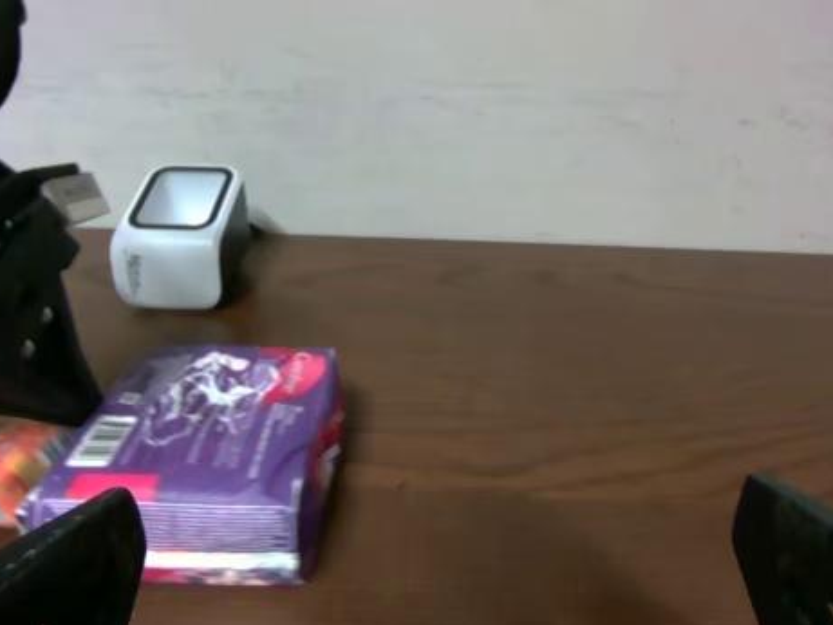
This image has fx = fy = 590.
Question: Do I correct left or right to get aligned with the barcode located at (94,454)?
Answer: Left

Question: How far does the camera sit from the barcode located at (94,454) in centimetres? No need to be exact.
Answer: 26 cm

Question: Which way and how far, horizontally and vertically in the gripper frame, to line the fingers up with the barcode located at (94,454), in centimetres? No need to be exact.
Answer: 15 cm to the left and 9 cm down

